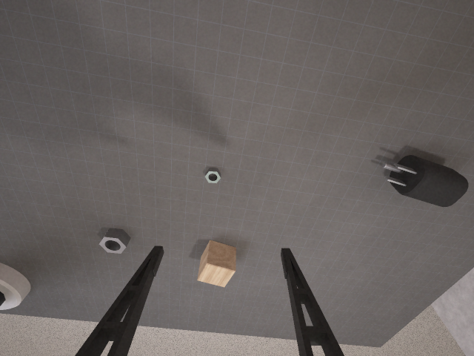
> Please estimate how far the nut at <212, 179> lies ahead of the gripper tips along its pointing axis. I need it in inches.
Around 3.7 inches.
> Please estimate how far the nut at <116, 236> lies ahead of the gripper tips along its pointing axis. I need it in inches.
Around 3.5 inches.
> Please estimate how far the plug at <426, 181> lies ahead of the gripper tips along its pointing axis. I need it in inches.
Around 2.6 inches.
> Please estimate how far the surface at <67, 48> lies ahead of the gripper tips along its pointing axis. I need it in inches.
Around 3.7 inches.
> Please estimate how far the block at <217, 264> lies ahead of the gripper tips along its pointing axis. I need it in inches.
Around 2.8 inches.
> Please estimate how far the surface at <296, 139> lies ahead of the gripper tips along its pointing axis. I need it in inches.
Around 3.8 inches.
